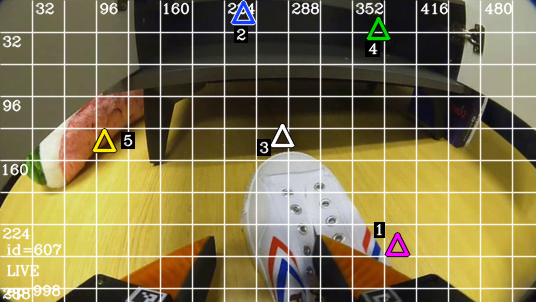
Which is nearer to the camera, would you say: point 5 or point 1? point 1
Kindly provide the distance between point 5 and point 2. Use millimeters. roughly 352 millimeters
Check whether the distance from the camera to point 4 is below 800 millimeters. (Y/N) Y
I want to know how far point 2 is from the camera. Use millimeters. roughly 335 millimeters
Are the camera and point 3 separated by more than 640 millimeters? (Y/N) N
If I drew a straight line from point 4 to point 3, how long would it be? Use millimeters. roughly 392 millimeters
